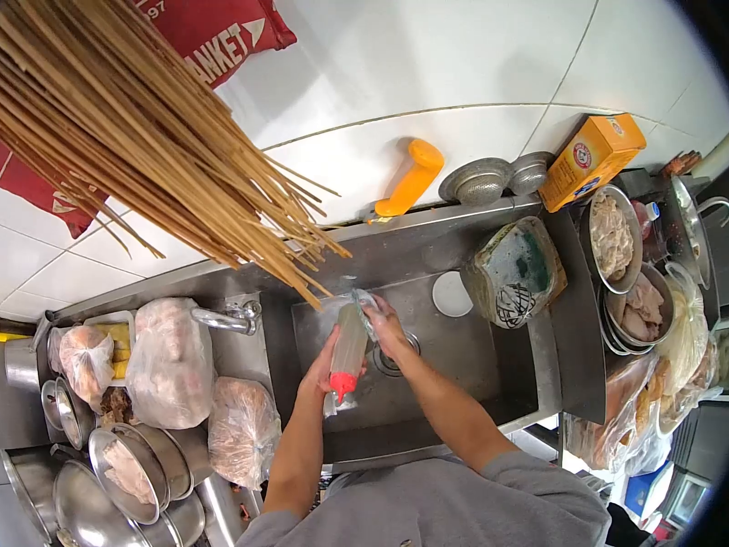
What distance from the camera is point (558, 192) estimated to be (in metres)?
0.320

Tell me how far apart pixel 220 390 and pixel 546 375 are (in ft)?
2.042

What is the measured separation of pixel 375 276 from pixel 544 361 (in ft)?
1.367

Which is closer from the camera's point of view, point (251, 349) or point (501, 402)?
point (251, 349)

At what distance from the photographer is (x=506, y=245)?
434 millimetres

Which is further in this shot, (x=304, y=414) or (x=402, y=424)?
(x=402, y=424)

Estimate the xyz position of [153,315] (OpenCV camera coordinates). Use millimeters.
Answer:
(-385, 78, 410)

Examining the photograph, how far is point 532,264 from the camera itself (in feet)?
1.375

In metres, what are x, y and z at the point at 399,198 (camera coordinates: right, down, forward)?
(0.041, -0.086, 0.316)

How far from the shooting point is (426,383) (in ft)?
1.439

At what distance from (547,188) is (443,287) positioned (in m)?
0.386

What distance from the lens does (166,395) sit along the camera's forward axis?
1.072ft

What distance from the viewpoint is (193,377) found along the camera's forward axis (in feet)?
1.251

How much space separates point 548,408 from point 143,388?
0.740 metres

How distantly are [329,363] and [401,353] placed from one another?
139 mm

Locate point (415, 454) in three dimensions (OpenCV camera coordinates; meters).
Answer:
(0.104, 0.332, 0.440)

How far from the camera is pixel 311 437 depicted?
0.414m

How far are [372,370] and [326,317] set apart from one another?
0.575 feet

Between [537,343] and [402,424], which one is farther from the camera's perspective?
[402,424]

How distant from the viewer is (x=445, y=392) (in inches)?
16.12

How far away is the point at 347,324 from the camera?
54.1 centimetres
